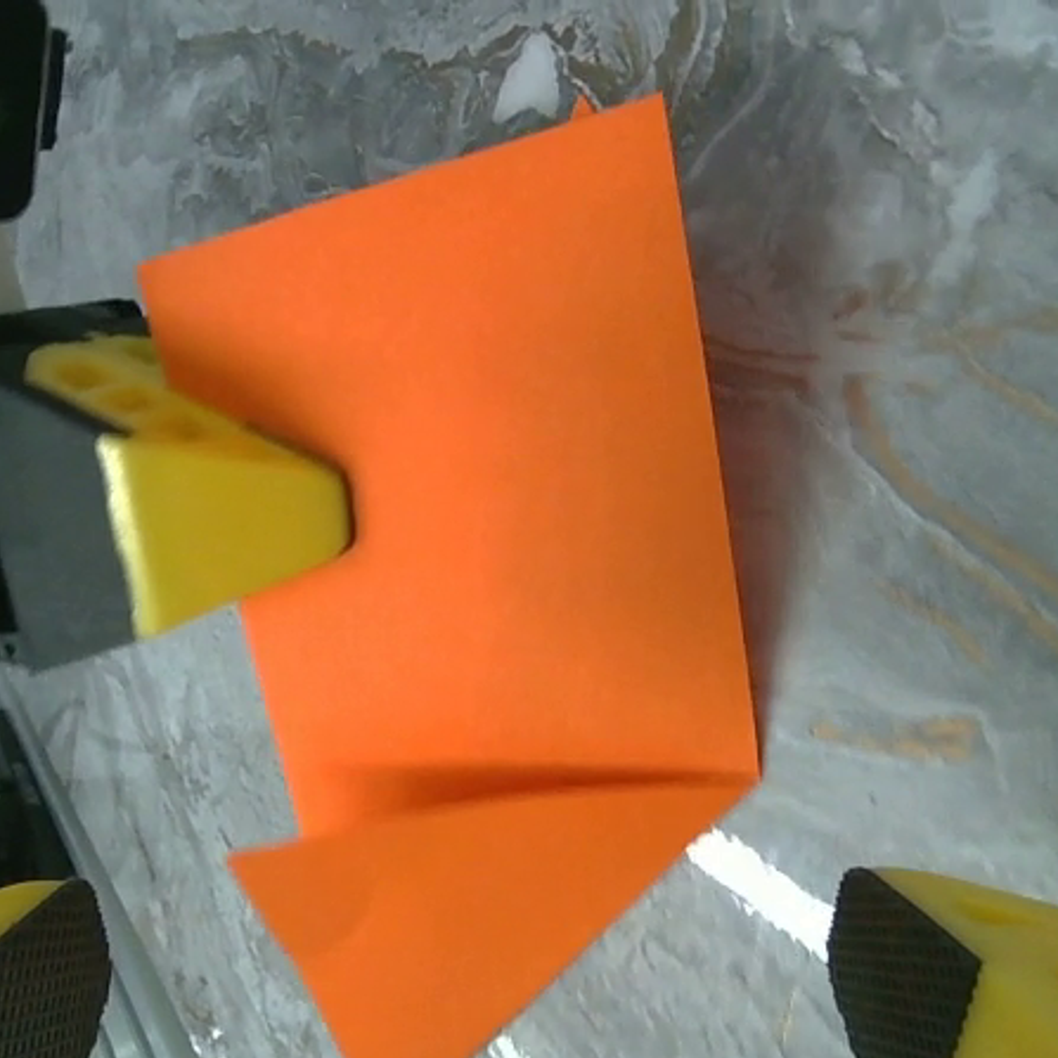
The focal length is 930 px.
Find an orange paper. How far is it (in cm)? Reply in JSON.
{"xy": [479, 545], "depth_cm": 14.8}
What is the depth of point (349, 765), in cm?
17.4
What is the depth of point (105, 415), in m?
0.151
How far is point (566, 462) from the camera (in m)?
0.137
